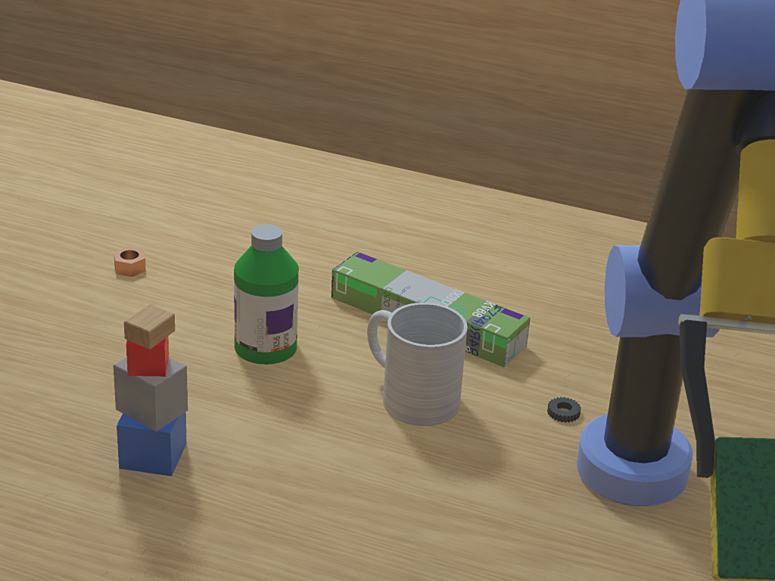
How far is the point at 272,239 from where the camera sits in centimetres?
144.4

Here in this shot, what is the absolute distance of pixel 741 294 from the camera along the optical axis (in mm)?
1040

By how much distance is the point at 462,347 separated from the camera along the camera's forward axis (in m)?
1.40

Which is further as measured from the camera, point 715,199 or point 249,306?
point 249,306

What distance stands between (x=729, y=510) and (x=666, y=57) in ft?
3.23

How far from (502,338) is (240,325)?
0.856 ft

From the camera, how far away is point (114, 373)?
52.03 inches

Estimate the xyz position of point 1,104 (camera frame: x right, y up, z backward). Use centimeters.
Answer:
(-50.3, 24.3, -196.7)

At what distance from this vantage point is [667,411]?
1.31m

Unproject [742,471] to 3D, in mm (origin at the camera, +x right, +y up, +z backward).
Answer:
(239, -122, -1015)

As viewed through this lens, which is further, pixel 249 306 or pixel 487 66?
pixel 487 66

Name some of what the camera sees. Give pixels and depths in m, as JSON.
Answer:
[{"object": "block", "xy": [149, 326], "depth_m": 1.278}]

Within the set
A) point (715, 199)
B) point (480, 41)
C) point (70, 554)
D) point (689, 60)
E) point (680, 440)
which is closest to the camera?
point (689, 60)

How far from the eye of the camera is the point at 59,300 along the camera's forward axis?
5.180ft

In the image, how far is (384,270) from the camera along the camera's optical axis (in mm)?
1593

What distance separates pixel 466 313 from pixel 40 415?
432 mm

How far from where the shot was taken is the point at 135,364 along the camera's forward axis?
1298 mm

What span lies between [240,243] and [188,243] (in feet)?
0.19
